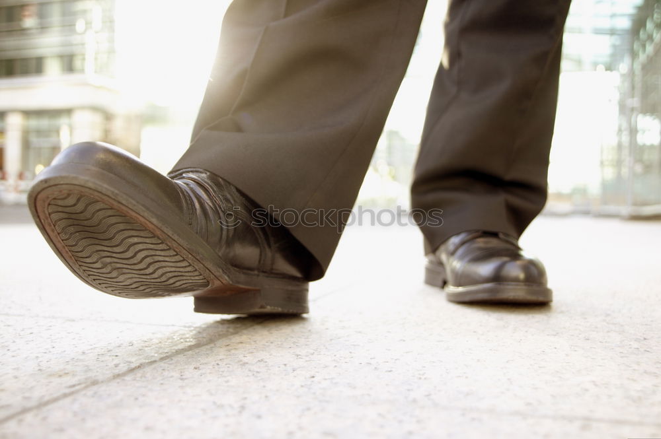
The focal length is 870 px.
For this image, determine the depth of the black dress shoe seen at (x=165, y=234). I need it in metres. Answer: 0.719 m
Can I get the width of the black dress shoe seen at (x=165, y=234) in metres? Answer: 0.116 m
